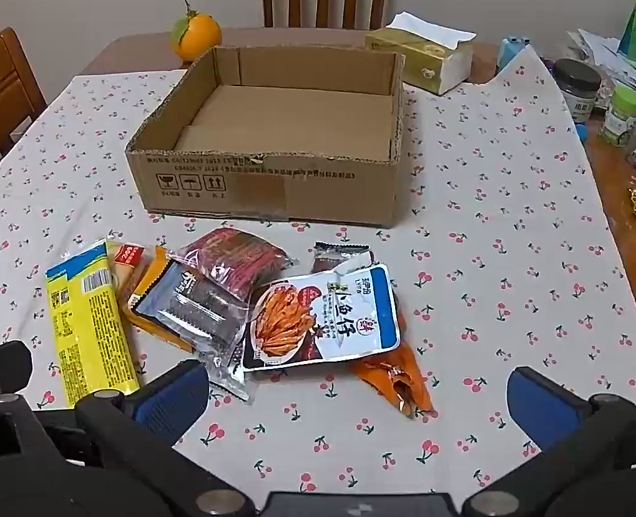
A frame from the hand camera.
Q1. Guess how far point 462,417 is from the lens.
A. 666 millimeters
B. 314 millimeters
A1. B

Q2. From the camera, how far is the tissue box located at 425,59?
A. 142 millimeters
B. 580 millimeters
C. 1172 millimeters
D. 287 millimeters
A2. B

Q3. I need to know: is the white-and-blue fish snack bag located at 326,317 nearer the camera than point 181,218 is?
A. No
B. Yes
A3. B

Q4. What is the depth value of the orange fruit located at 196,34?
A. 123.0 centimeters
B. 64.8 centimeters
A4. B

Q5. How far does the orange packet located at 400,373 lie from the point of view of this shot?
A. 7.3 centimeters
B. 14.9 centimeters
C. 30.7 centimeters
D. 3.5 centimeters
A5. C

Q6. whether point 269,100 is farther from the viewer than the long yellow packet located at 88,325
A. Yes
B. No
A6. A

